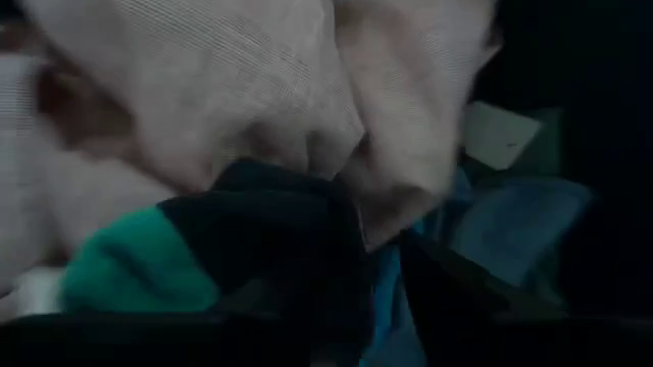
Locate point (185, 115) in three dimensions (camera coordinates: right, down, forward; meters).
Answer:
(-0.044, -0.021, 0.100)

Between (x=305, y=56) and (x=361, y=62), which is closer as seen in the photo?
(x=305, y=56)

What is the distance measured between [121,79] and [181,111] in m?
0.023

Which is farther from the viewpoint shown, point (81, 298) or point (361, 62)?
point (361, 62)

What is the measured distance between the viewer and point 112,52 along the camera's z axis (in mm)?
100

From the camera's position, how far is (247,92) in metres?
0.096

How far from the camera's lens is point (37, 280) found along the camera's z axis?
0.105m

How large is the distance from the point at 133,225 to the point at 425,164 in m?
0.094

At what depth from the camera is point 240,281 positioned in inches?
3.59

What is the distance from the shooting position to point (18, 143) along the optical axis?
0.329ft

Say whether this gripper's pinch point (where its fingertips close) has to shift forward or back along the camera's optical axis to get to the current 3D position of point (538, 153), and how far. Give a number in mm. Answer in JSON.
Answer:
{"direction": "forward", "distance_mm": 68}

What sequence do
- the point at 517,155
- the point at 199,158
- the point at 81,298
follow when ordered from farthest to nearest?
the point at 517,155 → the point at 199,158 → the point at 81,298

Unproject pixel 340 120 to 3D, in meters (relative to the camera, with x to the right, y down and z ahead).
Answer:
(0.003, -0.021, 0.106)

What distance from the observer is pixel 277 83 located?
0.318 ft

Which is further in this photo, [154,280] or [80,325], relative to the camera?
[154,280]

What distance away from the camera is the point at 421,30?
0.385 ft

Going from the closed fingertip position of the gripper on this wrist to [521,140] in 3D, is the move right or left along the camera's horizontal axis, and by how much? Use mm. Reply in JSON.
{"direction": "right", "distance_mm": 94}

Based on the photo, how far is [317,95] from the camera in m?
0.101

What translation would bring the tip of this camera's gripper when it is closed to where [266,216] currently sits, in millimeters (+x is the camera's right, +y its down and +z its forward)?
(-28, -10, -20)

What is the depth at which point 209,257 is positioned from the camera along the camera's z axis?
0.285 ft

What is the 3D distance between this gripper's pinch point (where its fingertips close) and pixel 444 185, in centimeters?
4.2

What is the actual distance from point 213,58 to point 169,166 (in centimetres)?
3.8

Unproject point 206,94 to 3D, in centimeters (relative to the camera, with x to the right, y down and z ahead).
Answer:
(-3.7, -2.7, 9.7)

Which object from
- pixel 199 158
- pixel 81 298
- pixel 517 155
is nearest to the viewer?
pixel 81 298

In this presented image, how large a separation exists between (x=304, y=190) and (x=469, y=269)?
0.158 ft

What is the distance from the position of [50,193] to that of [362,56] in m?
0.114

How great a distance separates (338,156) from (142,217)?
0.061 m
